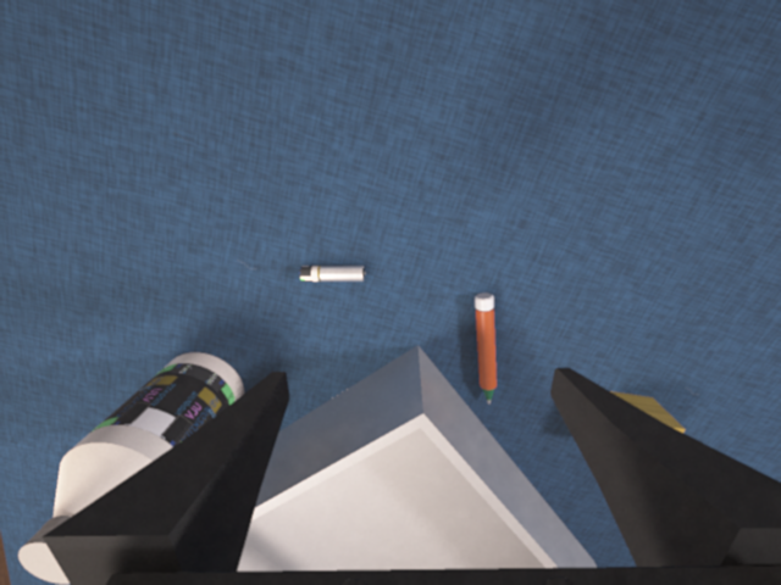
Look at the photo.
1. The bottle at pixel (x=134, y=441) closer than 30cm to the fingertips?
yes
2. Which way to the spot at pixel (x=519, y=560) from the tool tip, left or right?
right
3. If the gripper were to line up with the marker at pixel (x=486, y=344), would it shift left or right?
right
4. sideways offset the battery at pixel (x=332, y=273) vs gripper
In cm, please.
left: 5.1cm
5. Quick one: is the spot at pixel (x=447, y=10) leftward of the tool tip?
no
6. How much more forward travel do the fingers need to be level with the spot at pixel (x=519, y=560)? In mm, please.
115mm
